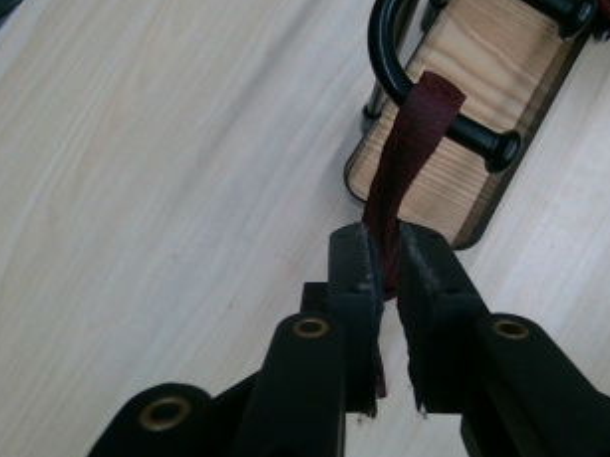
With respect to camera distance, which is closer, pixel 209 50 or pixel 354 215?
pixel 354 215

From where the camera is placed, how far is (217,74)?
325mm

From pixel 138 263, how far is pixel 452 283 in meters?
0.28

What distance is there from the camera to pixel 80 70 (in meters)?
0.34

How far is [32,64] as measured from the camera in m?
0.34

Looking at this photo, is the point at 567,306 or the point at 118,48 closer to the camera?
the point at 567,306

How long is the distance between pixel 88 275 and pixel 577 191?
0.35m

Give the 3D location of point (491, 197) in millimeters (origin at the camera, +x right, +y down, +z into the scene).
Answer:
(129, -21, 287)

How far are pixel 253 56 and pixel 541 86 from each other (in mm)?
210

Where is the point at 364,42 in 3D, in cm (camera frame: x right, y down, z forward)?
(4.5, -13.8, 31.8)

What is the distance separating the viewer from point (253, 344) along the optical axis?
302 millimetres

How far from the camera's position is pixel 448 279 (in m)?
0.08

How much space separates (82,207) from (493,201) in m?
0.29

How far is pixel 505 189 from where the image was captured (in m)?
0.29

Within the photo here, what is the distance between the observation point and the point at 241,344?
0.30m

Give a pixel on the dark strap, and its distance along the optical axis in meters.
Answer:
(406, 152), 0.096 meters

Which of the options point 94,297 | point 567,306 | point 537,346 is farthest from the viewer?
point 94,297

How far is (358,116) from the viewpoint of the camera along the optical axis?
0.31 metres
